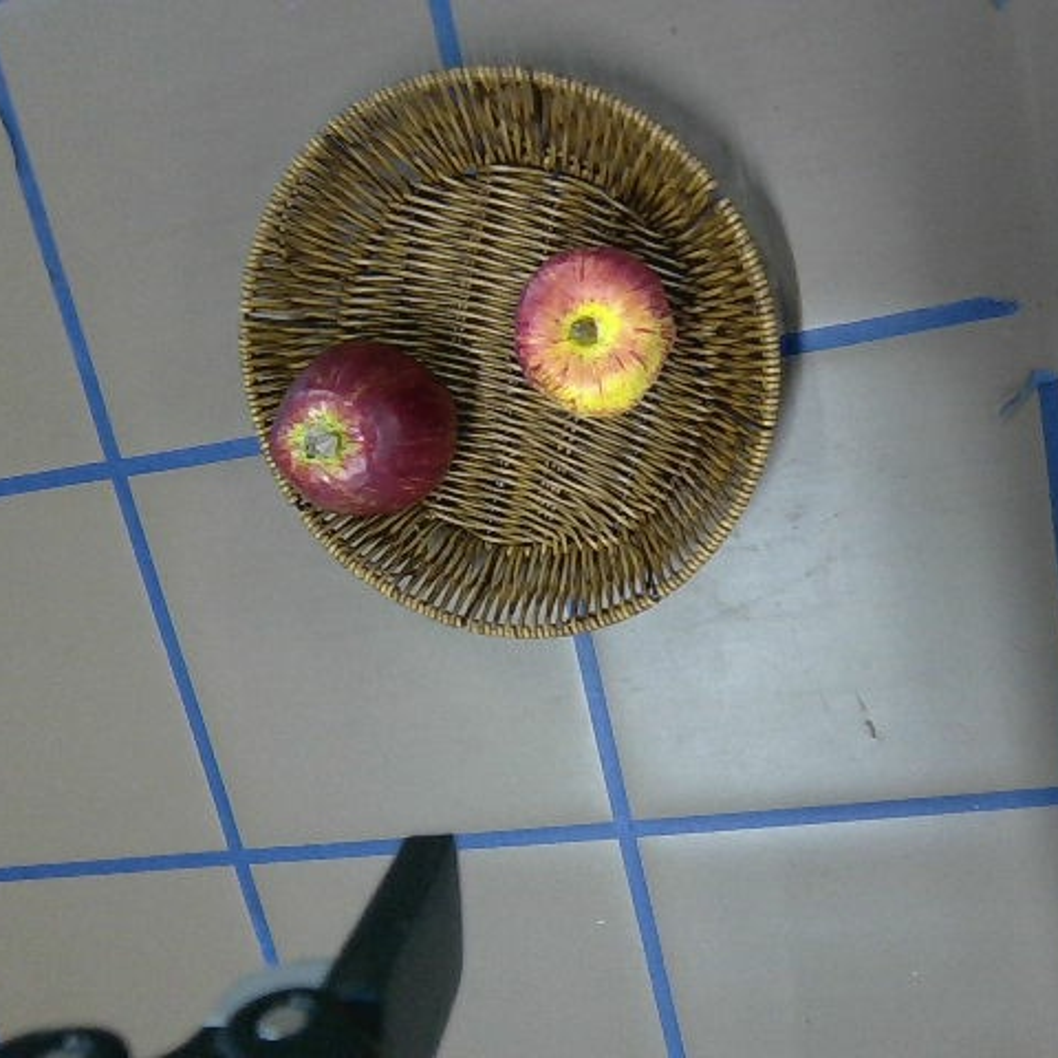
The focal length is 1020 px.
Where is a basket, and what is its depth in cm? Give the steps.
Pixel: (404, 232)
Edge pixels: (510, 69), (510, 635)
Apparent span = 635 - 69 = 566 px
Physical span ~ 24.7 cm
Distance = focal length * physical span / apparent span = 1020 * 24.7 / 566 = 44.5 cm
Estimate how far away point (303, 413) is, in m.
0.425
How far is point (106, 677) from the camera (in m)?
0.578
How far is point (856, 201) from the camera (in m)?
0.444
